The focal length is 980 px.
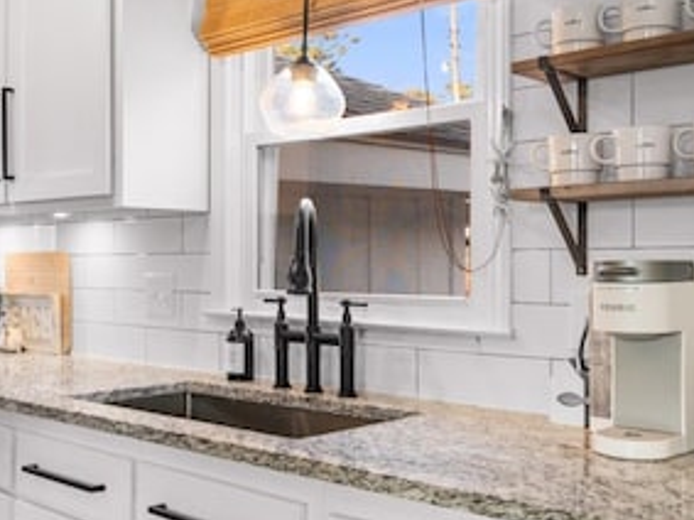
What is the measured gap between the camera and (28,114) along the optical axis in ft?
8.99

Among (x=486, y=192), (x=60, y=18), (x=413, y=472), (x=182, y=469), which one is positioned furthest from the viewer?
(x=60, y=18)

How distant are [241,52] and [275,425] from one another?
1.02 m

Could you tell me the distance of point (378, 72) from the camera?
2.47 meters

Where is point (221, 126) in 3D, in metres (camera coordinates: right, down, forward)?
(-0.35, -0.37, 2.70)

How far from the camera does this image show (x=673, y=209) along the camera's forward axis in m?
1.85

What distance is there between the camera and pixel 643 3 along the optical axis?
175cm

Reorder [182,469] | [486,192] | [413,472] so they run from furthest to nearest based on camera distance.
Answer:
[486,192], [182,469], [413,472]

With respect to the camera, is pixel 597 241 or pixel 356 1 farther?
pixel 356 1

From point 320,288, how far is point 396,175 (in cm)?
36

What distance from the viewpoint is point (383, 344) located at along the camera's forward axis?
2.33 meters

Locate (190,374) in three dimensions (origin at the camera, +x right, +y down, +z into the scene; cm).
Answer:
(-43, 31, 267)

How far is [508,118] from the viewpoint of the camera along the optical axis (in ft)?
6.85

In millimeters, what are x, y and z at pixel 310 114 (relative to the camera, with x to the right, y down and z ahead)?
(-85, -328, 2193)

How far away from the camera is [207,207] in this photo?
8.90 ft

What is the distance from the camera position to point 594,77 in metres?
1.93

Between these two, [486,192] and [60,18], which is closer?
[486,192]

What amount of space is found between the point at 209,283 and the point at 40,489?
31.3 inches

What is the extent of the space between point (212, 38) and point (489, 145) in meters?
0.92

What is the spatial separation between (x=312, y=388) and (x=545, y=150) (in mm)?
784

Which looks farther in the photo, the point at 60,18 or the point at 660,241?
the point at 60,18

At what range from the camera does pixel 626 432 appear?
163cm

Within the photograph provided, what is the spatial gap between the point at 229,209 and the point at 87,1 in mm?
682
